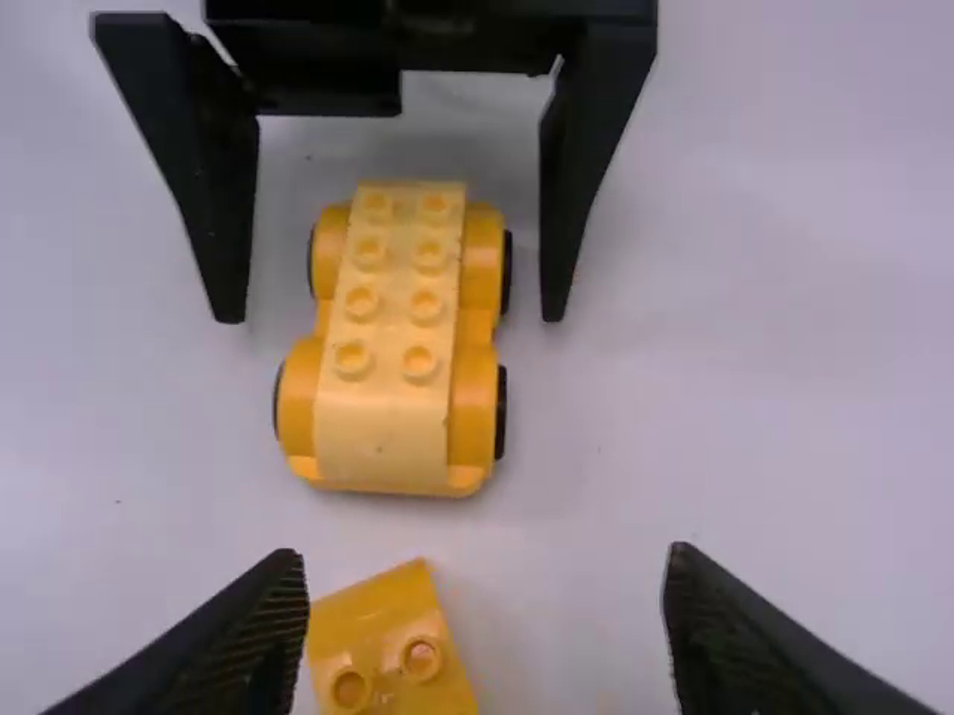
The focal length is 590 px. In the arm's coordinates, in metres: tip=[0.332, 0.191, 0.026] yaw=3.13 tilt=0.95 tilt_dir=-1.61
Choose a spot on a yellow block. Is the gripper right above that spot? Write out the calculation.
Yellow block: pixel (383, 645)
Where the gripper would land: (474, 616)
Error right in the image ~ -0.020 m
Error up in the image ~ -0.007 m
Image right, in the arm's axes = (cos(yaw), sin(yaw)) = (cos(3.13), sin(3.13)) = (-1.000, 0.012)
Image up, in the arm's axes = (-sin(yaw), cos(yaw)) = (-0.012, -1.000)
Move = error right * image right + error up * image up = -0.020 * (-1.000, 0.012) + (-0.007) * (-0.012, -1.000) = (0.020, 0.007) m
Target = tip + move = (0.332, 0.191) + (0.020, 0.007) = (0.352, 0.198) m
Distance to move = sqrt(0.020**2 + 0.007**2) = 0.021 m
Lined up (within 0.02 m)? 0.021 >= 0.02, so no
